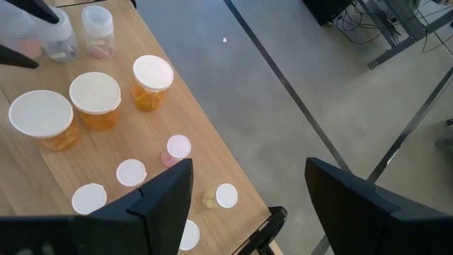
**How far away does the white cap at (41, 113) sit from the point where this was shot?**
roughly 20.4 centimetres

**What left-right shift would put the TCP in line with the white cap at (41, 113)?**
18.2 centimetres to the left

**What's the remaining forward stroke to the small medicine bottle at (96, 16)?**
roughly 20.4 centimetres

**Operator question: how far should I jog the arm left/right and up/down to center on the small medicine bottle at (96, 16)?**
17.2 centimetres to the left, then 8.6 centimetres up

